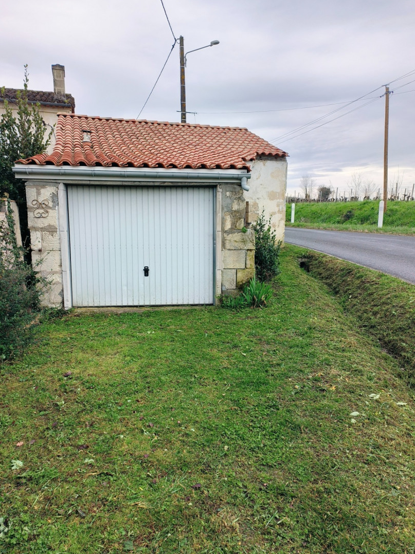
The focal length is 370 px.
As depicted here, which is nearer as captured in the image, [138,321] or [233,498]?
[233,498]

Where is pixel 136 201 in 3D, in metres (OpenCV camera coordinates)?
(-1.39, -1.47, 7.21)

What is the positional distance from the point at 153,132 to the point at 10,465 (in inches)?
355

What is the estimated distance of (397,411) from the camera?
3926 mm

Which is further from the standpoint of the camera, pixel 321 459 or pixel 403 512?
pixel 321 459

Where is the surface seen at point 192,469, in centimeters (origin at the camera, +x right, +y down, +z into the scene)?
(-12, 155, 297)

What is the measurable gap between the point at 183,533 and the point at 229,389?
1.91 metres

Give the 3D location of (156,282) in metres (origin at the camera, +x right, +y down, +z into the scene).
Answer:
(-1.04, 0.11, 7.47)

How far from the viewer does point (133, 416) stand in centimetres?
366

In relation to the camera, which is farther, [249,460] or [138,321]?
[138,321]

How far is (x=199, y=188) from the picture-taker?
7385 mm

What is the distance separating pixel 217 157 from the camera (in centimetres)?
818

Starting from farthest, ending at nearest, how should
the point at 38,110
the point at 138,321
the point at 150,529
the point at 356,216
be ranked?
the point at 356,216, the point at 38,110, the point at 138,321, the point at 150,529

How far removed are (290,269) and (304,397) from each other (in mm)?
6345

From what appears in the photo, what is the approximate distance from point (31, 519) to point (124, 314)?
468cm

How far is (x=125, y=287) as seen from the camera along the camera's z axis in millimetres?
7371

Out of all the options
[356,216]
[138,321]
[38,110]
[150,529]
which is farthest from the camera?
[356,216]

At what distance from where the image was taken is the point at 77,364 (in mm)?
4842

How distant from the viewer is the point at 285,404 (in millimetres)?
3938

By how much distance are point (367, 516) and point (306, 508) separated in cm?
42

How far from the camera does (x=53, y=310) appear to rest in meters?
6.87

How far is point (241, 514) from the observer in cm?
258

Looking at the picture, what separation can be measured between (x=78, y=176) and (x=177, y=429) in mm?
4988
